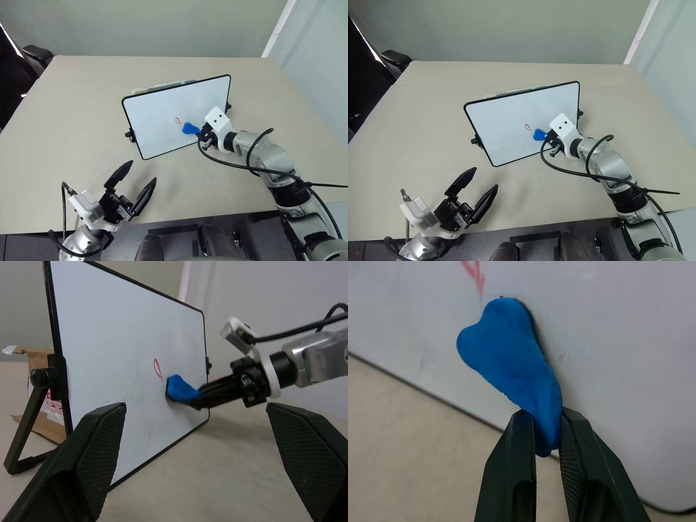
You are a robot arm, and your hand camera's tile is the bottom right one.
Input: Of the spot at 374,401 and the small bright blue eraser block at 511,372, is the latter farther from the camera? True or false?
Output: false
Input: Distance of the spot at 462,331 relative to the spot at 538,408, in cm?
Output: 5.5 cm
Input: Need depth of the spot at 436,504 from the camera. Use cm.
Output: 15.9 cm
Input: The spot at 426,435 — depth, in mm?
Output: 181 mm
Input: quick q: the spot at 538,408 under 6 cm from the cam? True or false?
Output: false
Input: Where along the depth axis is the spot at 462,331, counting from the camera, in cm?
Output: 10.7 cm
